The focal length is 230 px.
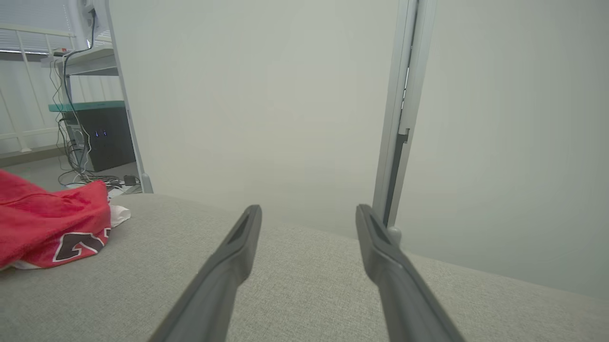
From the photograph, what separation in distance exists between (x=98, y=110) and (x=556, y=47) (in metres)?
2.382

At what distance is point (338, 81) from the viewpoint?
56.8 centimetres

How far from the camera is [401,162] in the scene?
1.882 ft

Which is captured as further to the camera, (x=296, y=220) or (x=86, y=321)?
(x=296, y=220)

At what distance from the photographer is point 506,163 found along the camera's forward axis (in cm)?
47.9

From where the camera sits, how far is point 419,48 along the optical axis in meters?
0.478

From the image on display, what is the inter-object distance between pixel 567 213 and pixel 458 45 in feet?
1.343

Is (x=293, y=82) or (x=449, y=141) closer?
(x=449, y=141)

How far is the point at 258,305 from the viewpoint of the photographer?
22.6cm

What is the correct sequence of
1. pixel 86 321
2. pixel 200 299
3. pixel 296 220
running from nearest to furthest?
pixel 200 299 < pixel 86 321 < pixel 296 220

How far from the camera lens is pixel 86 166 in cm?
174.0

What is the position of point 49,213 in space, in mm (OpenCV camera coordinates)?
(-330, 29, 292)

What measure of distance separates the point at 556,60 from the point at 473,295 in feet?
1.514

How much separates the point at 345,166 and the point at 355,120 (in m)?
0.122

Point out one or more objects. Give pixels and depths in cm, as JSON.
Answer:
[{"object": "garment", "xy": [47, 223], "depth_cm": 26.8}]

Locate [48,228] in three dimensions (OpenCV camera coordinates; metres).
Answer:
(-0.300, 0.044, 0.265)

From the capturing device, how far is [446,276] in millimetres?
290

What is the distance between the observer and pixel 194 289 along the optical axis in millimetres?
65
